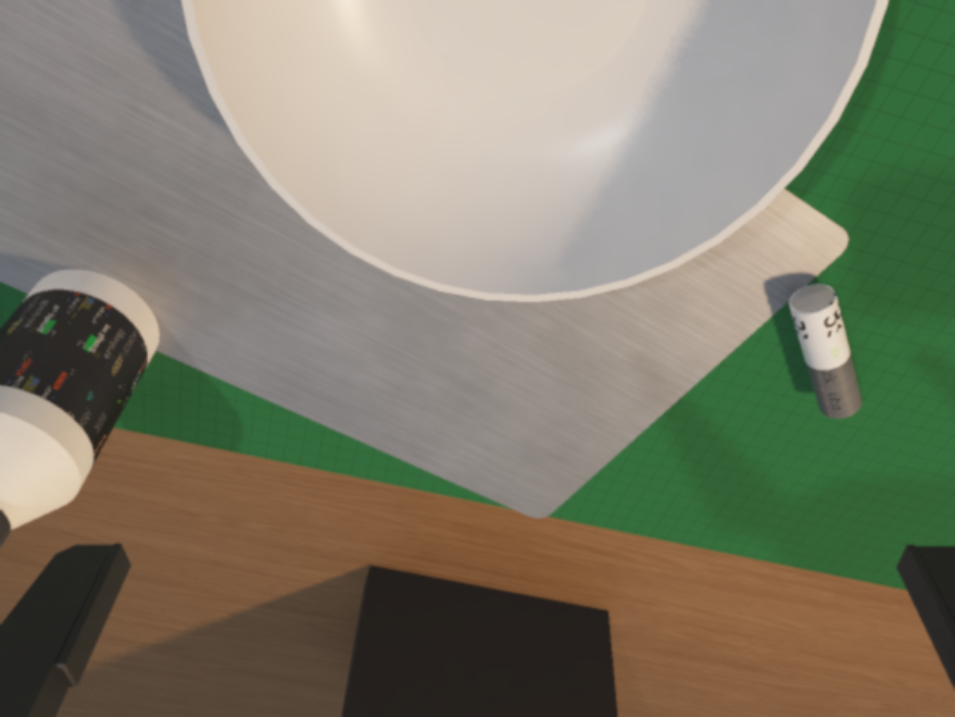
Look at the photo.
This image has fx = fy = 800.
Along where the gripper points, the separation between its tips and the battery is 209 mm.
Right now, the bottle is 263 mm from the gripper tips.
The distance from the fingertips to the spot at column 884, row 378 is 328 mm.
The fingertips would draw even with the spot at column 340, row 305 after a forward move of 231 mm.
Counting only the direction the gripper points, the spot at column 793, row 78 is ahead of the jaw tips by 189 mm.
